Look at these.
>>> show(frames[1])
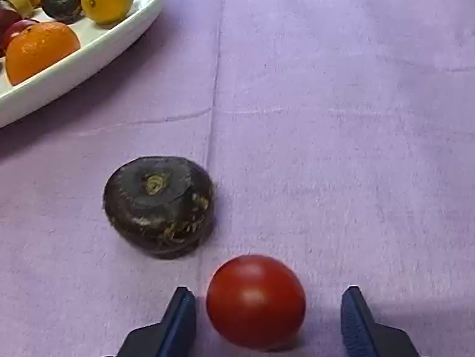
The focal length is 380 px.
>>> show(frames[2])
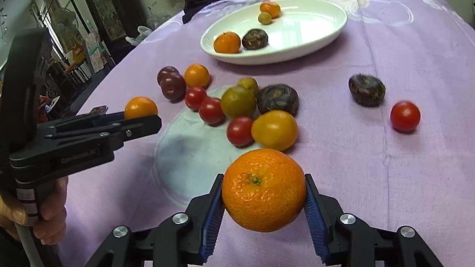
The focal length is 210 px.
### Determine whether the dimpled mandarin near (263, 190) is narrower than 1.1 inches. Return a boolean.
False

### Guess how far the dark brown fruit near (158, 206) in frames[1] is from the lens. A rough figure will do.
Approximately 5 inches.

